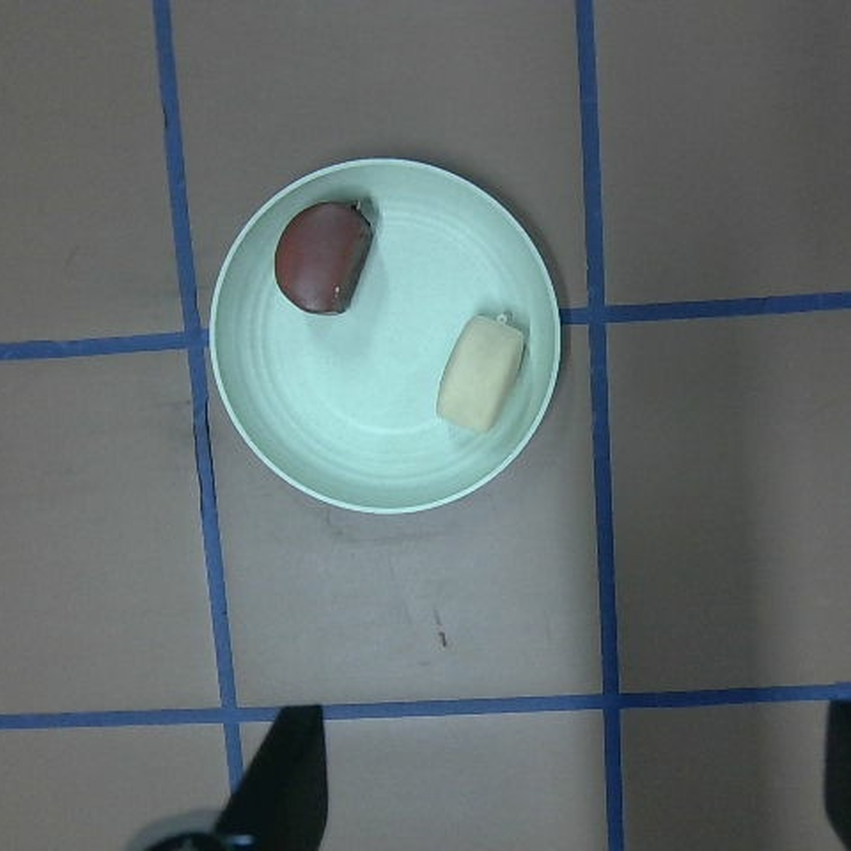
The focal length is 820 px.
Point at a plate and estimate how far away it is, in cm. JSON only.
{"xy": [330, 398], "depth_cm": 49.4}
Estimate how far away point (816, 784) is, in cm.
51.6
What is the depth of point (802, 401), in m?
0.487
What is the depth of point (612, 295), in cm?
48.3
